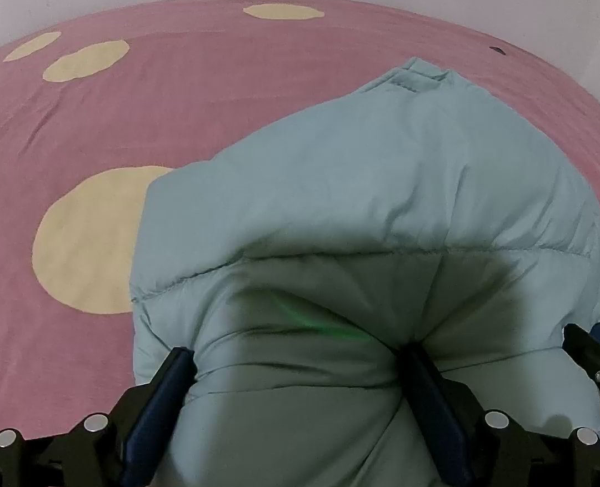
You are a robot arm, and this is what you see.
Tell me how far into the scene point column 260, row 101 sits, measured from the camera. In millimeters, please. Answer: Approx. 233 mm.
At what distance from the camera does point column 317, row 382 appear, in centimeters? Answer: Approx. 8.7 cm.
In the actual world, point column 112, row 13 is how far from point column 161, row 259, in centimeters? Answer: Approx. 56.4 cm.
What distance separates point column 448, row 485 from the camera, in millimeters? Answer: Approx. 64 mm.
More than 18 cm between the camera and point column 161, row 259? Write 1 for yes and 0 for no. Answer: 0
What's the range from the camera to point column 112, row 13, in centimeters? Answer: Approx. 41.0 cm.
